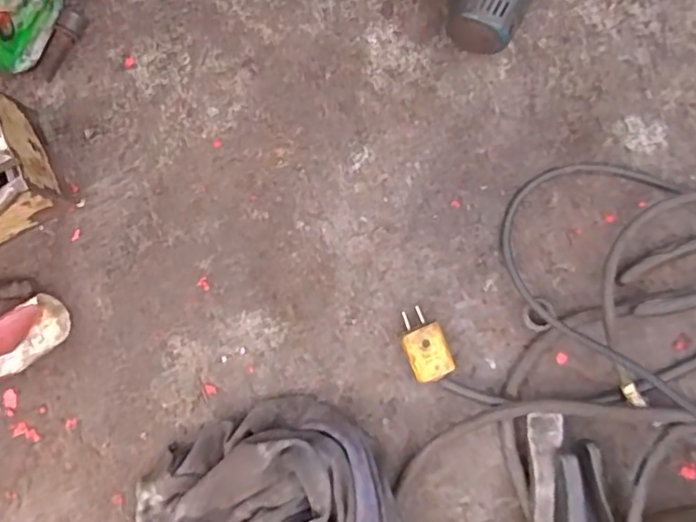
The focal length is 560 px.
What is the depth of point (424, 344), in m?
0.433
